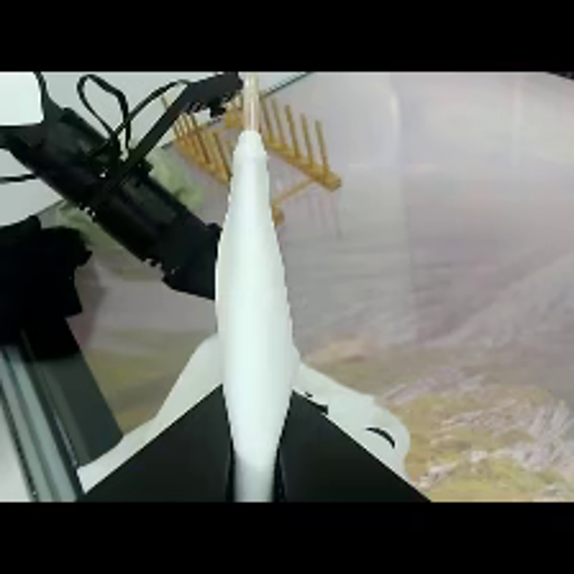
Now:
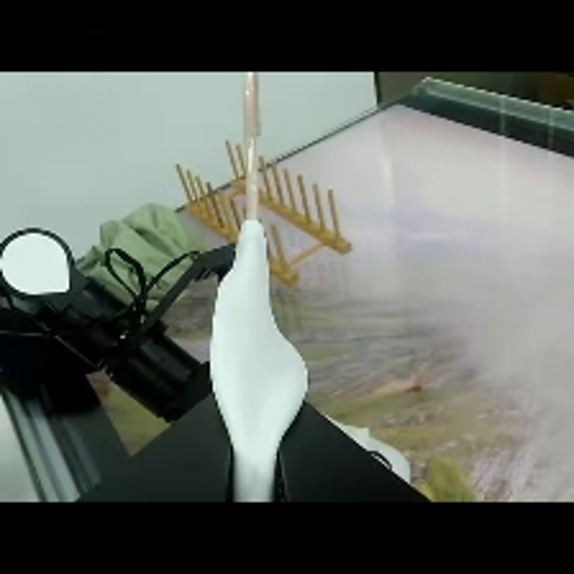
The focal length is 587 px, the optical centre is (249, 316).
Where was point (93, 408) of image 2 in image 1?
[72, 356]
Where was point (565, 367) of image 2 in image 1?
[559, 307]
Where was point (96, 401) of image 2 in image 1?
[75, 347]
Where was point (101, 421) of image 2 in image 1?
[80, 368]
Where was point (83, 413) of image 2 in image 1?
[62, 361]
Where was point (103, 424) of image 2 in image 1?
[82, 371]
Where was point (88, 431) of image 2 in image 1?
[67, 379]
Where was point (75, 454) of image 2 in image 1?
[53, 402]
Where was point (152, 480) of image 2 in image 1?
on the gripper
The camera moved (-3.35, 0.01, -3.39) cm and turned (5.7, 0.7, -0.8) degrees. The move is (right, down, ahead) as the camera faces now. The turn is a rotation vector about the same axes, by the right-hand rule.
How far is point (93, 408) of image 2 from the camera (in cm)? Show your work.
Match in image 1: (72, 356)
Lens distortion: small
Without the rotation = (72, 356) rotated by (-5.7, -0.7, 0.8) degrees = (61, 413)
Shift in x = 61 - 93 = -32 px
Pixels from centre = 61 - 249 = -188 px
Depth = (focal length · move right - pixels from centre · move ahead) / shift = (587 · (-3.35) - (-188) · (-3.39)) / (-32) = (-1966.45 - 637.32) / (-32) = -2603.77 / (-32) = 81.4 cm
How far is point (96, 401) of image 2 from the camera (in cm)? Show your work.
Match in image 1: (75, 347)
Lens distortion: small
Without the rotation = (75, 347) rotated by (-5.7, -0.7, 0.8) degrees = (65, 404)
Shift in x = 65 - 96 = -31 px
Pixels from centre = 65 - 249 = -184 px
Depth = (focal length · move right - pixels from centre · move ahead) / shift = (587 · (-3.35) - (-184) · (-3.39)) / (-31) = (-1966.45 - 623.76) / (-31) = -2590.21 / (-31) = 83.6 cm
